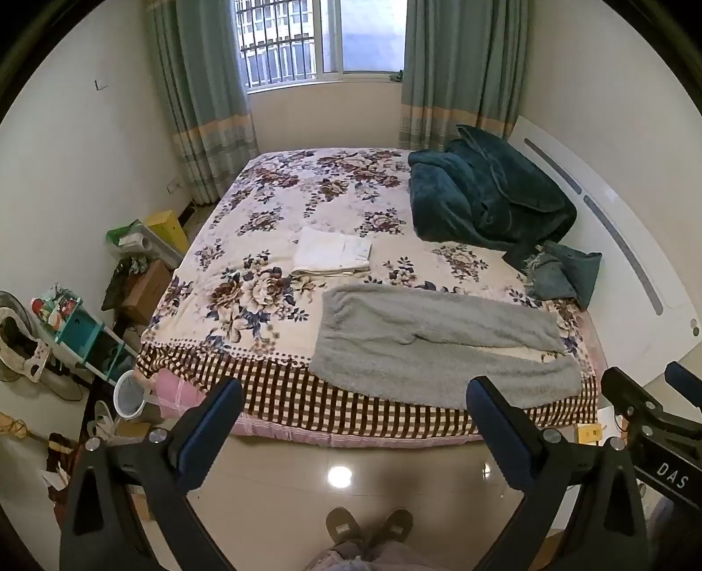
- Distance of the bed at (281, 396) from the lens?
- 67.6cm
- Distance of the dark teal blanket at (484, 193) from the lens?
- 99.6cm
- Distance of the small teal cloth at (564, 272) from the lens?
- 88.9cm
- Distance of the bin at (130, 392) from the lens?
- 97.7cm
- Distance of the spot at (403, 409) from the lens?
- 66.6cm
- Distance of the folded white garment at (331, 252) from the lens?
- 100.0cm
